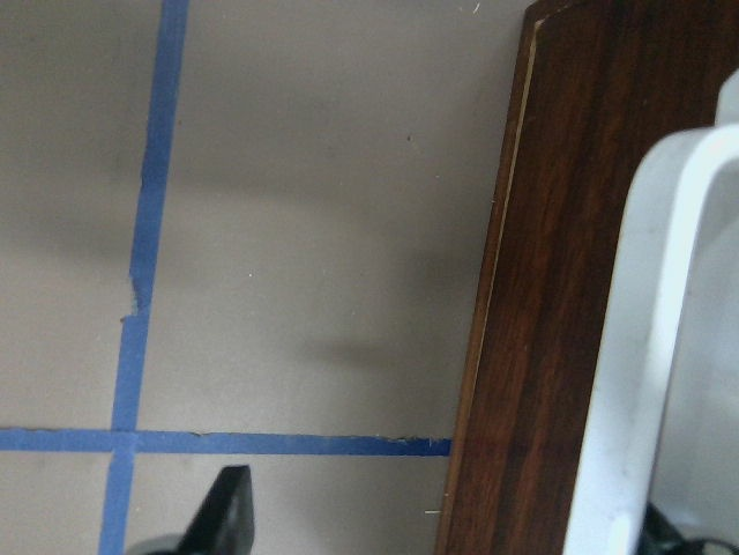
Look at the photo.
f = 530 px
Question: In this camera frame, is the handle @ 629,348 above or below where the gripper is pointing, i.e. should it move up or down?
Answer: up

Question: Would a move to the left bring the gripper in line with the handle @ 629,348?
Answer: nope

